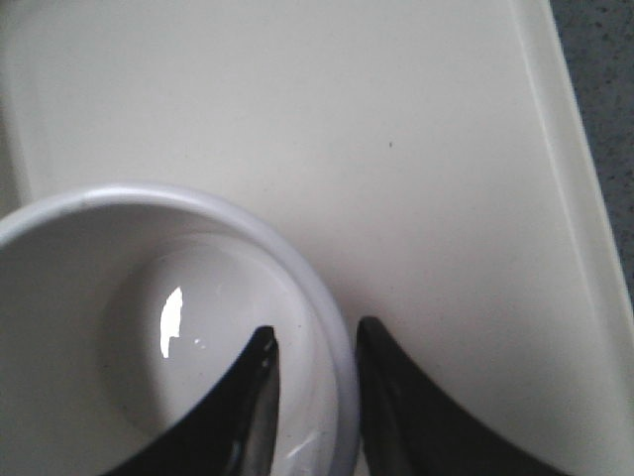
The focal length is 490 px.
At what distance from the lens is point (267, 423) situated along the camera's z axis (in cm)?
9.0

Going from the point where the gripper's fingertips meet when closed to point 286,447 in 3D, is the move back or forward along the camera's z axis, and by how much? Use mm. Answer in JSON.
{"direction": "forward", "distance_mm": 22}

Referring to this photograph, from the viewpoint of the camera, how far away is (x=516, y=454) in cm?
6.4

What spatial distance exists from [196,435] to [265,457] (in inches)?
0.87

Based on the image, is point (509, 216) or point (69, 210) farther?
point (509, 216)

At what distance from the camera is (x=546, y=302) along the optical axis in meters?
0.193

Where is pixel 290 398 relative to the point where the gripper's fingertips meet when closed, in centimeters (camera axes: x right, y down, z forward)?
(-1.1, 2.6, 5.0)

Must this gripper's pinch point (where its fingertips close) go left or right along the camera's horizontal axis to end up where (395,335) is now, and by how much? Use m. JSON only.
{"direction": "right", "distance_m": 0.029}

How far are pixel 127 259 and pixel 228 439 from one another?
10.1cm

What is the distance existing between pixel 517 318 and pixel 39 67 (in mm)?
209

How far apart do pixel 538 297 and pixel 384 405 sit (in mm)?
133

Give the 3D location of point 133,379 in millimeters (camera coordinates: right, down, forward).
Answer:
(-62, 53, 169)

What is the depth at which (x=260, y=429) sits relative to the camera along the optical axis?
0.267 feet

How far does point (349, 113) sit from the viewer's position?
194mm

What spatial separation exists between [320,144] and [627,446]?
16.7 cm

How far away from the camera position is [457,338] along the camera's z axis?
0.190m

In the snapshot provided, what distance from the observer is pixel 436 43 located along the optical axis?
0.199 metres

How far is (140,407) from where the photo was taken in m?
0.169

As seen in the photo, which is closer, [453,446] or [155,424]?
[453,446]

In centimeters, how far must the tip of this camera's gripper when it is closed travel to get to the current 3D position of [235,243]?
6.8

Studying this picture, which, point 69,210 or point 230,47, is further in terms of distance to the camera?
point 230,47

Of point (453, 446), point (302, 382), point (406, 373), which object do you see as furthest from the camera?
point (302, 382)

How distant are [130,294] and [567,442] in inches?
6.79

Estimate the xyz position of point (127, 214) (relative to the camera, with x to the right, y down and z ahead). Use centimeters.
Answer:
(-4.6, -0.3, 12.0)

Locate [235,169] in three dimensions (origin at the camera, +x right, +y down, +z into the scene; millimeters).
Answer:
(-31, -22, 190)

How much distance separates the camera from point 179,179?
18.8cm

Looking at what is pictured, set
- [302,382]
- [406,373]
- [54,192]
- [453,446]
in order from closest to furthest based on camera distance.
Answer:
1. [453,446]
2. [406,373]
3. [302,382]
4. [54,192]
